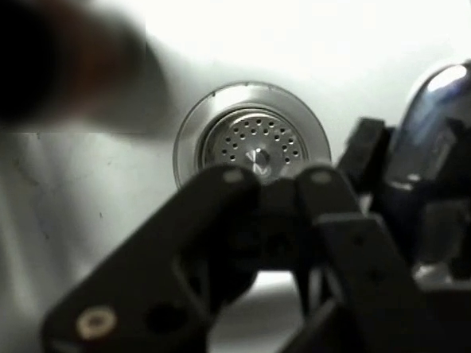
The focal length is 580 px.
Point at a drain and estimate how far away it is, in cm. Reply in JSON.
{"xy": [251, 129], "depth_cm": 43.8}
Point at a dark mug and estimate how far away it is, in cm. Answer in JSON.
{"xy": [33, 53], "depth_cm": 35.1}
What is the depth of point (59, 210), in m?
0.470
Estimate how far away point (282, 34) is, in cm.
42.8
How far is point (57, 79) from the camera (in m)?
0.347
